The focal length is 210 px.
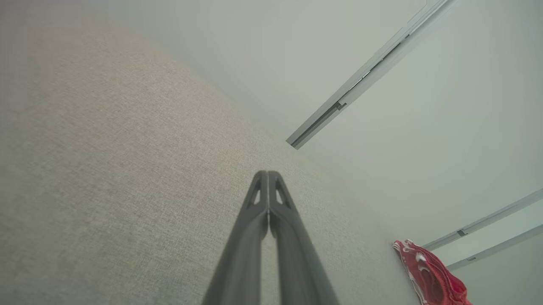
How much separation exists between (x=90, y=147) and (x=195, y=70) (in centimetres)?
61.6

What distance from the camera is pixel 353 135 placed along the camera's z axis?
0.81 m

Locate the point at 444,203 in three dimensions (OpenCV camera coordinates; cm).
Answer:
(81.8, 19.8, 96.1)

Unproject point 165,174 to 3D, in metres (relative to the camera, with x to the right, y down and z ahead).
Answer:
(-0.106, 0.012, 0.207)

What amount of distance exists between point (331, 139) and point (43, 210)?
2.640 feet

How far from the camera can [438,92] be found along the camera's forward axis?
698 mm

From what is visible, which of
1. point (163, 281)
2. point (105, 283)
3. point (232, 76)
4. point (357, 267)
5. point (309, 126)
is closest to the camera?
point (105, 283)

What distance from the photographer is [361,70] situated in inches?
26.91

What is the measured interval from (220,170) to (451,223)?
4.171 feet

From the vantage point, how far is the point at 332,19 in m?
0.60

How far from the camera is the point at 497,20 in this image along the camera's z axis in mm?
567

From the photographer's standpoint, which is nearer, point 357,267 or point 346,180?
point 357,267

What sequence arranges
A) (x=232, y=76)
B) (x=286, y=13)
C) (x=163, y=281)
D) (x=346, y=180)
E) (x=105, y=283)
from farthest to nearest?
(x=346, y=180) > (x=232, y=76) > (x=286, y=13) > (x=163, y=281) > (x=105, y=283)

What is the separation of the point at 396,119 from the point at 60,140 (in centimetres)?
88.3

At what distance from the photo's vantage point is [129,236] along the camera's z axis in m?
0.16

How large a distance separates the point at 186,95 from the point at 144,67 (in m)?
0.07

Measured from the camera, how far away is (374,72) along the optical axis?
2.248 ft

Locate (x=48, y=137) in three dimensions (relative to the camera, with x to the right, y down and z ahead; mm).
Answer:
(-179, -20, 159)

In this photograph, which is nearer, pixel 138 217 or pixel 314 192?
pixel 138 217

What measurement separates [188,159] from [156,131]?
0.155ft

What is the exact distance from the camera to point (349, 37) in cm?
62.7

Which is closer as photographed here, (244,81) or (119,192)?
(119,192)

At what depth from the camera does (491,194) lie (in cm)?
91.1
